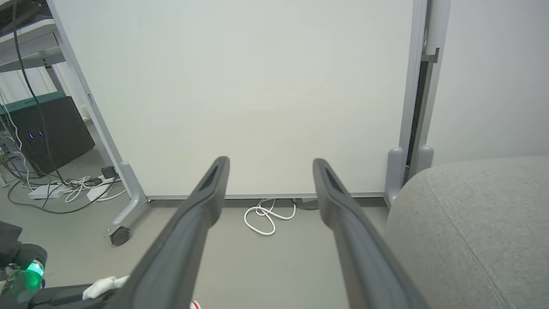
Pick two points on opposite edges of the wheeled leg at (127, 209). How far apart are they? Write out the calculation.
Actual span ≈ 25.7 cm
Opposite edges: (120, 245), (135, 176)
Span in the image = sqrt((135 - 120)^2 + (245 - 176)^2) = 71 px
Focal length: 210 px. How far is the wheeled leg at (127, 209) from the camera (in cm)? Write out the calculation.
Depth = focal length * actual span / span in the image = 210 * 25.7 / 71 = 76.0 cm
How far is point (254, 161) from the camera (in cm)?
70.8
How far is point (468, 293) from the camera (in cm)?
19.0
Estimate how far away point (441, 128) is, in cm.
56.2
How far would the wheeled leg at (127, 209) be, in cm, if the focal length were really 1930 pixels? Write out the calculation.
Depth = focal length * actual span / span in the image = 1930 * 25.7 / 71 = 698.6 cm
